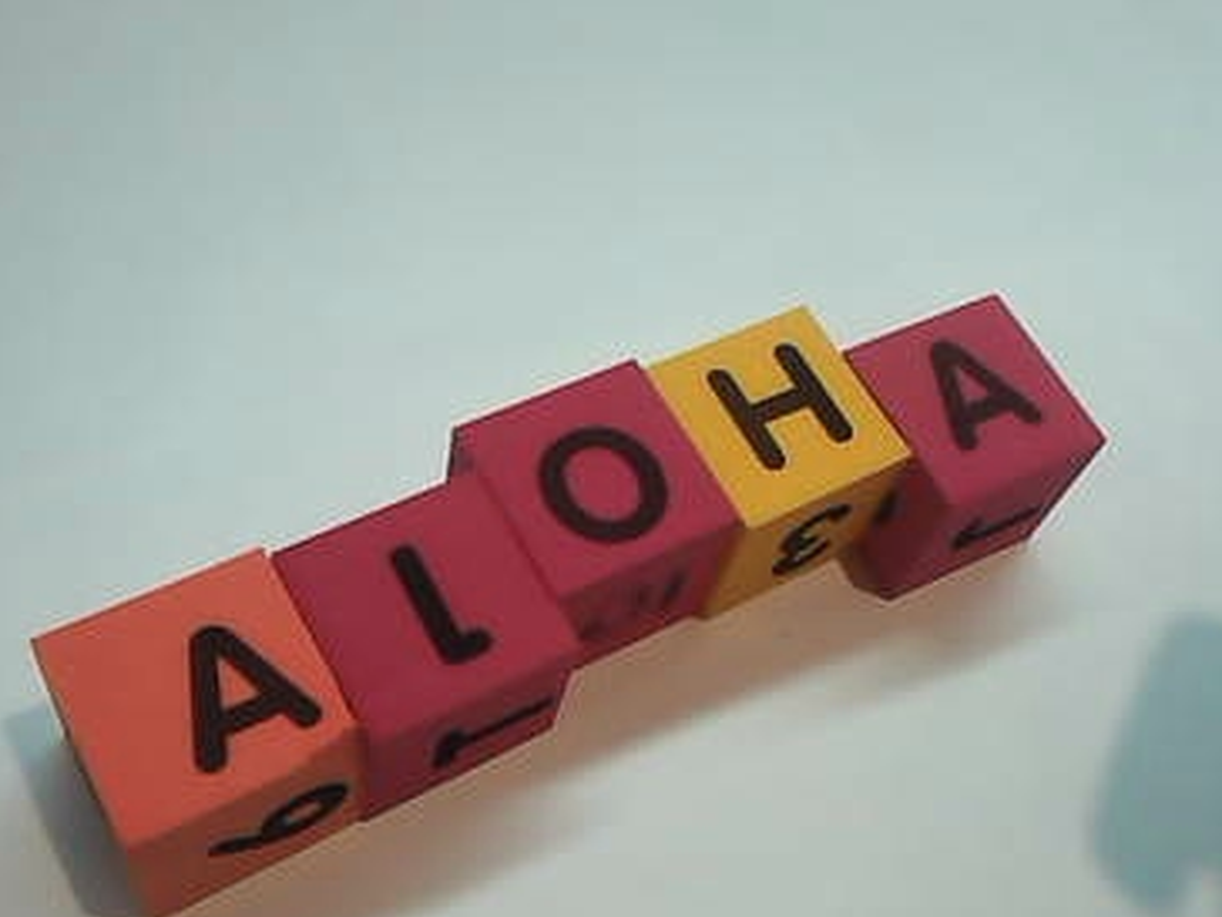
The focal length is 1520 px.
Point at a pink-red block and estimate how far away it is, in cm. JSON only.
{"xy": [616, 505], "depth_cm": 35.1}
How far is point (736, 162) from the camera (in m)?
0.482
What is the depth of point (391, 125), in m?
0.467
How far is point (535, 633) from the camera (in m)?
0.333
